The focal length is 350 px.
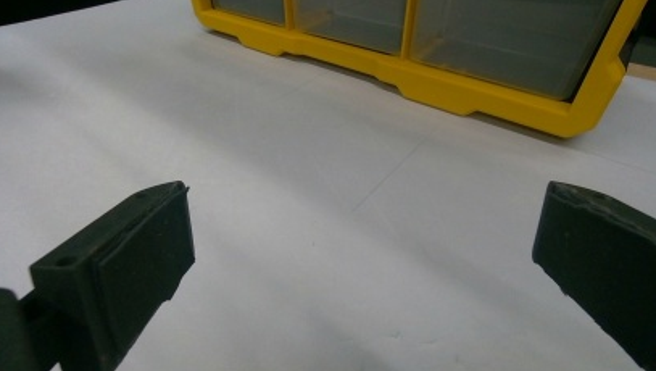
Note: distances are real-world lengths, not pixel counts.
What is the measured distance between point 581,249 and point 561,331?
0.09m

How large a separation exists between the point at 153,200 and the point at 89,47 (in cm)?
39.0

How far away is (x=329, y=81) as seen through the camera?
303mm

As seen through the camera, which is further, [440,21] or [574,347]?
[440,21]

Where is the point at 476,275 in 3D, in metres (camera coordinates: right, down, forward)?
(0.066, 0.040, 0.155)

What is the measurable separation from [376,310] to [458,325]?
33mm

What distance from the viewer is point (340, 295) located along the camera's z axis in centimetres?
14.9

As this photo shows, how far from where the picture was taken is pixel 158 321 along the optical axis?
14.3 centimetres

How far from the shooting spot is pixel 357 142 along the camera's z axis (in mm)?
234

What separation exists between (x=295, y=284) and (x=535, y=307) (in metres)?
0.10

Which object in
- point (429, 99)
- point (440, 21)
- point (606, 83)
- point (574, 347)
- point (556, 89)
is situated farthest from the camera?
point (429, 99)

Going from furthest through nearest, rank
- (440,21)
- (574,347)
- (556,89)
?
(440,21) → (556,89) → (574,347)

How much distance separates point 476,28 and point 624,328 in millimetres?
214

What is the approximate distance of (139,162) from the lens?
222 millimetres

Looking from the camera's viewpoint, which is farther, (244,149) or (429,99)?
(429,99)

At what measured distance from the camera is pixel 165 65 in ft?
1.10

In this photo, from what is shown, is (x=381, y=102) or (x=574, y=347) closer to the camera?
(x=574, y=347)

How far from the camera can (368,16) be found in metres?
0.27

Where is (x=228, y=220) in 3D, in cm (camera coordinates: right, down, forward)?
(-5.2, 1.8, 18.4)

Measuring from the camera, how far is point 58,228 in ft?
0.59

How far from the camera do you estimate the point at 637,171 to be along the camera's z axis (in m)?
0.20

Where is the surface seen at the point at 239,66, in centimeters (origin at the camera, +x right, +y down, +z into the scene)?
(-8.3, -11.2, 32.9)

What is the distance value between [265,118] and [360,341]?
0.18m
